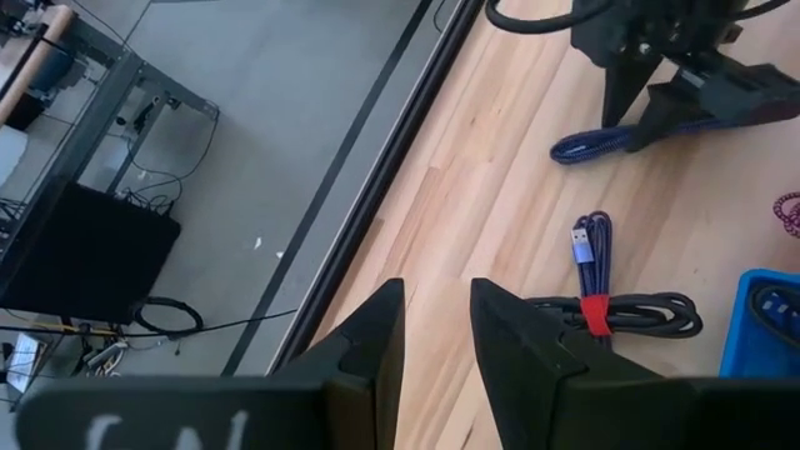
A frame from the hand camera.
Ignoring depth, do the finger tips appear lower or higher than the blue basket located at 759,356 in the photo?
In the photo, the finger tips appear higher than the blue basket located at 759,356.
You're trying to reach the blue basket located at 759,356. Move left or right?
Right, judging by the image.
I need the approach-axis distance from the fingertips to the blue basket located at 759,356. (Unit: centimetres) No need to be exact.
Still 10 centimetres.
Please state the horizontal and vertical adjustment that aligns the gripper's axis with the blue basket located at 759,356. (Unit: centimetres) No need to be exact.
Move 20 centimetres right and 9 centimetres down.
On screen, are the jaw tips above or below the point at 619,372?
In the photo, the jaw tips are above the point at 619,372.
